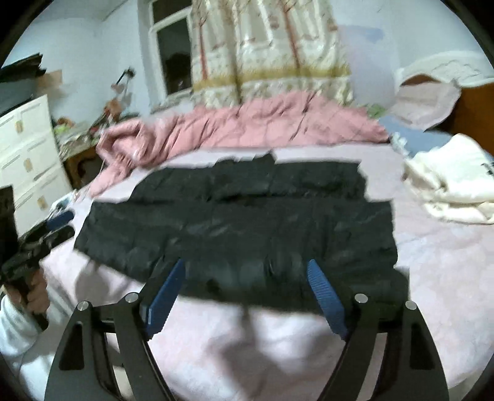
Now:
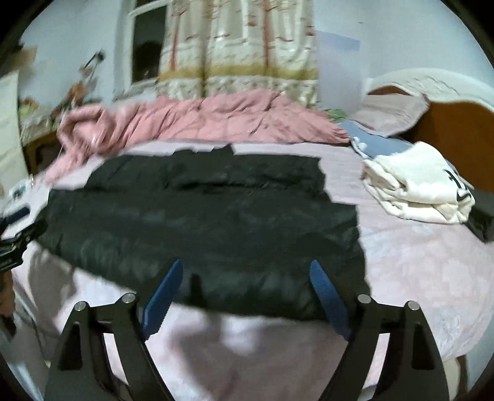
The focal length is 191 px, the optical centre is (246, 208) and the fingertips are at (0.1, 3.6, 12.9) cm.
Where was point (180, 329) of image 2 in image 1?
[220, 334]
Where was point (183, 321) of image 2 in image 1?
[222, 325]
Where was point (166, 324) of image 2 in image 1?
[206, 329]
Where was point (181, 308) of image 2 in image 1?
[222, 314]
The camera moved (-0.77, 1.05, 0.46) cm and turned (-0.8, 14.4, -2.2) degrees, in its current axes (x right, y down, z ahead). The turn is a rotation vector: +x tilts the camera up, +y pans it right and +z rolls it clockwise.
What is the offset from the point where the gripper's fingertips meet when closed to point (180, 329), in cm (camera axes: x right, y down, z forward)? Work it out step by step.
Same point in image 1: (220, 334)
Lens distortion: too large to triangulate
Depth by eye: about 13.6 cm
Right of the camera: about -5.8 cm
Down from the camera: about 10.8 cm
Offset = (right, down, depth) - fingertips = (-5.8, 10.8, 13.6) - (0.1, 3.6, 12.9) = (-5.9, 7.2, 0.7) cm
Between the fingers? no
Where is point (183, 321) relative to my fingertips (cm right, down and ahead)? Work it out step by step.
Same point in image 1: (222, 325)
Lens distortion: too large to triangulate
Depth by eye: about 14.3 cm
Right of the camera: about -5.7 cm
Down from the camera: about 10.2 cm
Offset = (right, down, depth) - fingertips = (-5.7, 10.2, 14.3) - (0.1, 3.6, 12.9) = (-5.8, 6.6, 1.4) cm
Between the fingers? no
